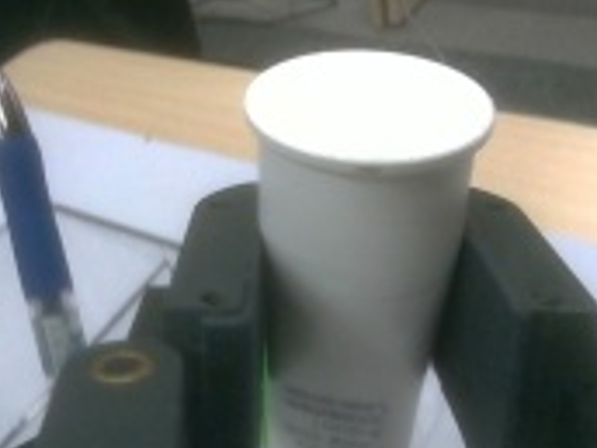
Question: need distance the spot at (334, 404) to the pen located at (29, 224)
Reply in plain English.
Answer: Straight-line distance, the spot at (334, 404) to the pen located at (29, 224): 10.9 centimetres.

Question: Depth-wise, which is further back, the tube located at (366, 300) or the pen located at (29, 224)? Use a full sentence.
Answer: From the camera's viewpoint, the farther of the tube located at (366, 300) and the pen located at (29, 224) is the pen.

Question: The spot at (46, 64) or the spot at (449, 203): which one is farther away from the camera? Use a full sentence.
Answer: Comparing how far the spot at (46, 64) and the spot at (449, 203) are from the camera, the farther is the spot at (46, 64).

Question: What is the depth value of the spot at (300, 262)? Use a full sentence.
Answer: The z-distance from the camera to the spot at (300, 262) is 8.4 centimetres.

